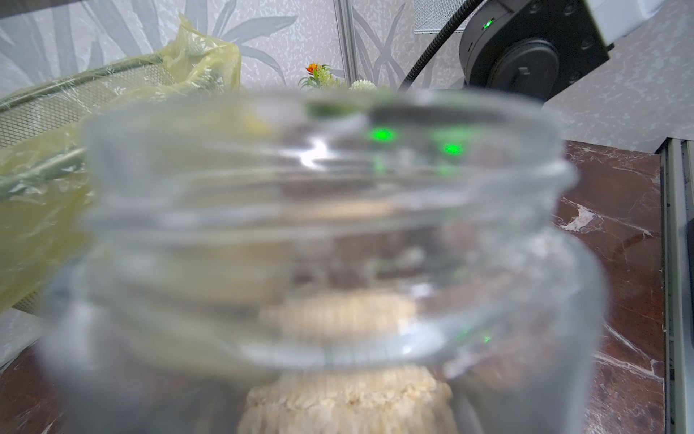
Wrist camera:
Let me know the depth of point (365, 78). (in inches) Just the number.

30.9

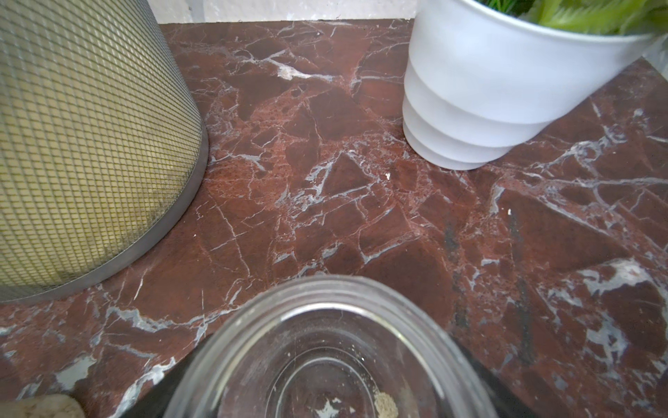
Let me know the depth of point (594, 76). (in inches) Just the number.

4.6

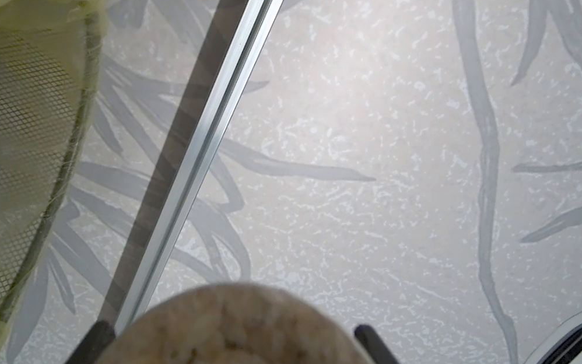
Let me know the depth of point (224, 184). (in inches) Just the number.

18.6

